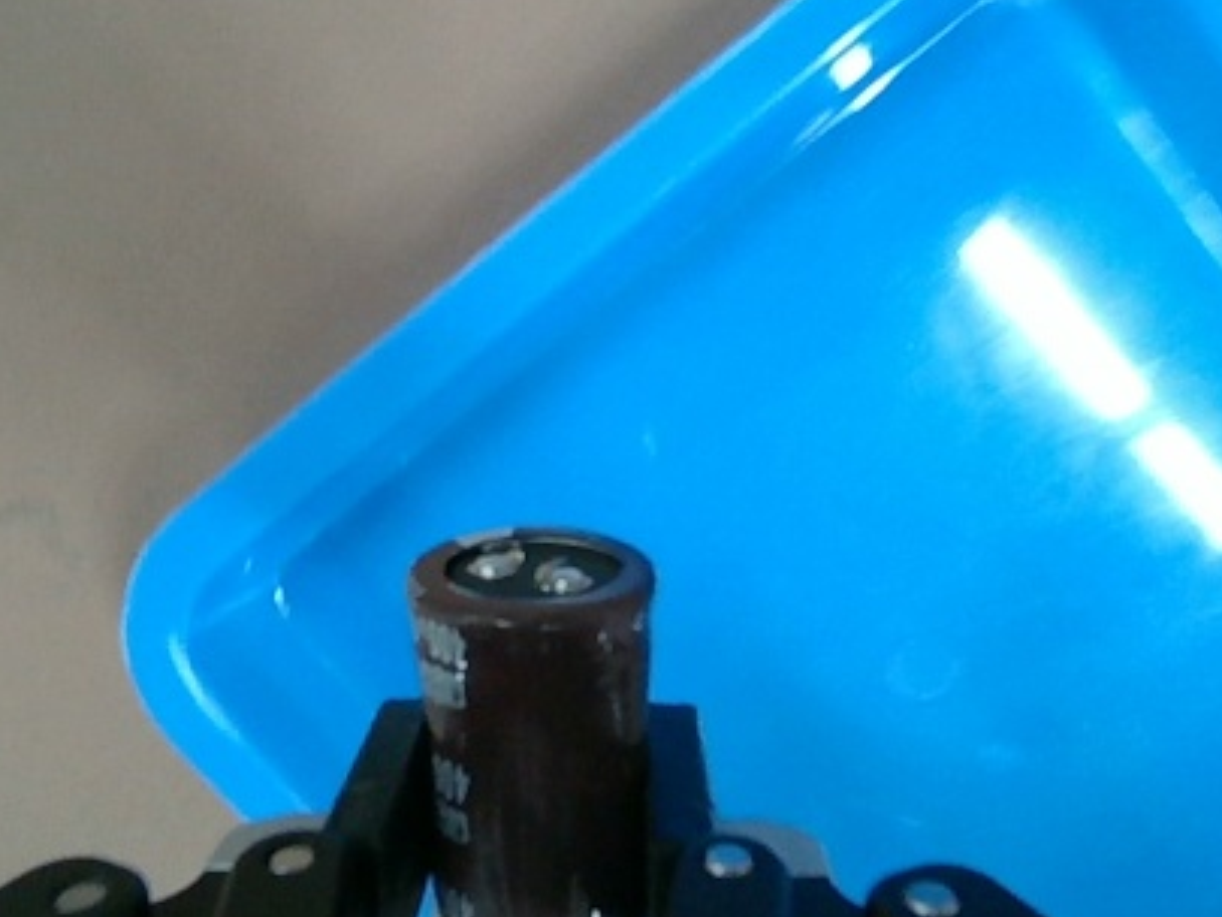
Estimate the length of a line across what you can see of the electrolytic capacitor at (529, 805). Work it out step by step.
Real size ≈ 2.5 cm
Edges: (435, 805), (647, 805)
Size in pixels = 647 − 435 = 212 px
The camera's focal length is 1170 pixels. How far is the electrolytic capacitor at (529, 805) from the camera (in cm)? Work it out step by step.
Distance from the camera = focal length × real size ÷ size in pixels = 1170 × 2.5 ÷ 212 = 13.8 cm
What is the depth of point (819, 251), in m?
0.240
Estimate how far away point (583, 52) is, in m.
0.239
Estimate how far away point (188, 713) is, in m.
0.243
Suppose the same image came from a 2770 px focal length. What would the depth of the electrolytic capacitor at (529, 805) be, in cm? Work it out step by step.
Distance from the camera = focal length × real size ÷ size in pixels = 2770 × 2.5 ÷ 212 = 32.7 cm
